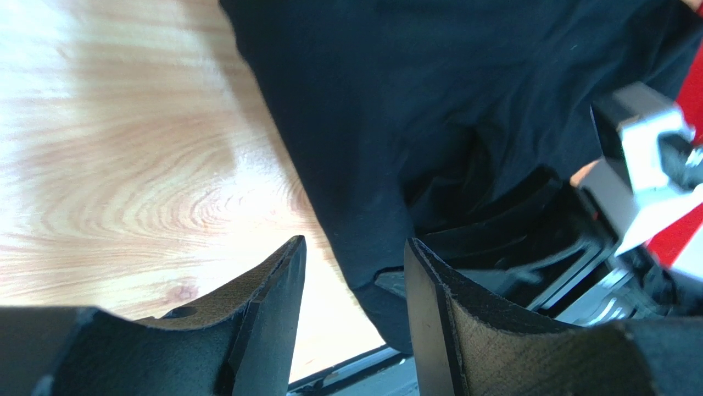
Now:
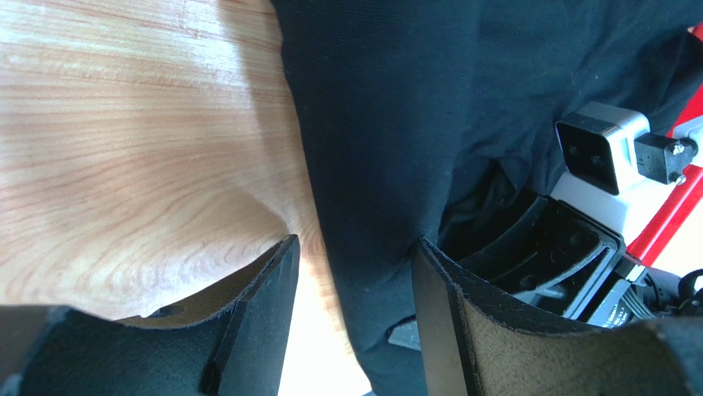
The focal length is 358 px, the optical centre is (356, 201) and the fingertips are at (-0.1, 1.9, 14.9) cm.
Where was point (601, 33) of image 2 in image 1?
[567, 5]
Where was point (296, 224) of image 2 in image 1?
[284, 180]
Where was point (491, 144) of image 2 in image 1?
[464, 112]
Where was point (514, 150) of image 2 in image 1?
[487, 117]
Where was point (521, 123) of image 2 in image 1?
[491, 91]
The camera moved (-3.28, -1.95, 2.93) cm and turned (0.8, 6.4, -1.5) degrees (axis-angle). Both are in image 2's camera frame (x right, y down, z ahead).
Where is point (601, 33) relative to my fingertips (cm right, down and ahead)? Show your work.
Match in image 1: (567, 5)
Lens distortion: small
With the camera's turn undone = (567, 5) rotated by (-0.8, -6.4, 1.5) degrees = (520, 27)
Disparity in x = 520 - 601 = -81 px
Pixels from centre = 520 - 356 = 164 px
Depth = (focal length * move right - pixels from centre * move ahead) / disparity = (358 * (-3.28) - 164 * 2.93) / (-81) = (-1174.24 - 480.52) / (-81) = -1654.76 / (-81) = 20.4 cm
Right of the camera ≈ 14.2 cm
Down from the camera ≈ -9.7 cm
Offset = (right, down, depth) - fingertips = (14.2, -9.7, 20.4) - (-0.1, 1.9, 14.9) = (14.3, -11.6, 5.5) cm
Between the fingers? no
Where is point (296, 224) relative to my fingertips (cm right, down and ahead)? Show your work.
Match in image 1: (284, 180)
Lens distortion: small
With the camera's turn undone = (284, 180) rotated by (-0.8, -6.4, 1.5) degrees = (242, 182)
Disparity in x = 242 - 296 = -54 px
Pixels from centre = 242 - 356 = -114 px
Depth = (focal length * move right - pixels from centre * move ahead) / disparity = (358 * (-3.28) - (-114) * 2.93) / (-54) = (-1174.24 - (-334.02)) / (-54) = -840.22 / (-54) = 15.6 cm
Right of the camera = (x - centre x) * depth / focal length = (296 - 356) * 15.6 / 358 = -2.6 cm
Down from the camera = (y - centre y) * depth / focal length = (224 - 201) * 15.6 / 358 = 1.0 cm
Offset = (right, down, depth) - fingertips = (-2.6, 1.0, 15.6) - (-0.1, 1.9, 14.9) = (-2.5, -0.9, 0.7) cm
Between the fingers? maybe
